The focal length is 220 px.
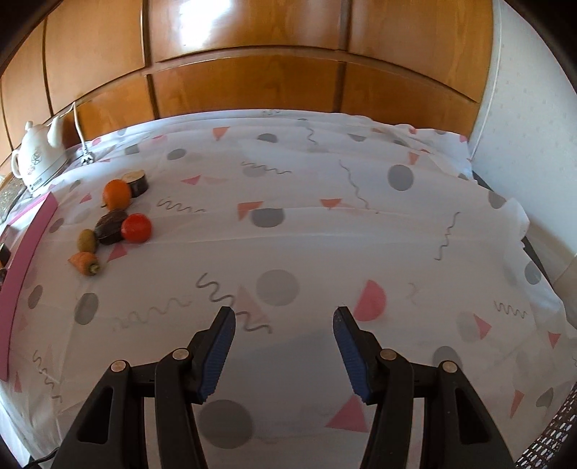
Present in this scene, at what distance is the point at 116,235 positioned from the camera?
0.556ft

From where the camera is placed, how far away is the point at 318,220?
20.3cm

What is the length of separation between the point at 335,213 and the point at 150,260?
177 millimetres

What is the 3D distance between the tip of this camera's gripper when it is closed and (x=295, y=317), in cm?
1.6

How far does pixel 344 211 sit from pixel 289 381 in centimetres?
16.2

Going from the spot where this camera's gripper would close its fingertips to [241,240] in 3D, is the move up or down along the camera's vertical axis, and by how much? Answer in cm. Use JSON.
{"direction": "up", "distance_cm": 4.6}

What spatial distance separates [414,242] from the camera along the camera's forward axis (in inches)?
7.43

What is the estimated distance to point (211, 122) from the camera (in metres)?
0.35

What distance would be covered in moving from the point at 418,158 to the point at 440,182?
5.14 inches

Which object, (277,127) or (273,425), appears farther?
(277,127)

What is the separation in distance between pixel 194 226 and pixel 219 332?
0.13 m

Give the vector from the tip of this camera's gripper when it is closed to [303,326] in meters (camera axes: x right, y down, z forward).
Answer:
(0.012, 0.012, 0.008)

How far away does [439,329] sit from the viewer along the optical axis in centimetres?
13.1

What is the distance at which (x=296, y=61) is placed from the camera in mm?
303

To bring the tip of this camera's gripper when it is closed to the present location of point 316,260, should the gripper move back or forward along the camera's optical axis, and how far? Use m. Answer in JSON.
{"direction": "forward", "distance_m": 0.044}

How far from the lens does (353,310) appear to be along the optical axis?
145 millimetres

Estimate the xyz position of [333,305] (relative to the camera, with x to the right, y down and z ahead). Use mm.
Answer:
(35, 37, 148)

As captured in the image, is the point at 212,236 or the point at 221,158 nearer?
the point at 212,236

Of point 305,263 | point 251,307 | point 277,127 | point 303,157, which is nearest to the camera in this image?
point 251,307

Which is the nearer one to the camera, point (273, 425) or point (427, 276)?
point (273, 425)

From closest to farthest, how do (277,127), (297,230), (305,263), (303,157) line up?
(305,263), (297,230), (303,157), (277,127)

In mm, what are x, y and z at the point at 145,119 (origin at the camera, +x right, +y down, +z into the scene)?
(-309, -297, 363)

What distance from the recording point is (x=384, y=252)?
18.0 cm

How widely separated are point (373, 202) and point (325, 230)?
0.08 m

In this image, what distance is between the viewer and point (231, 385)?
0.356 ft

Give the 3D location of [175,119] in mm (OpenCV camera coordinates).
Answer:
(-224, -274, 359)

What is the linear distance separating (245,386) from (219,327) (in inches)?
1.79
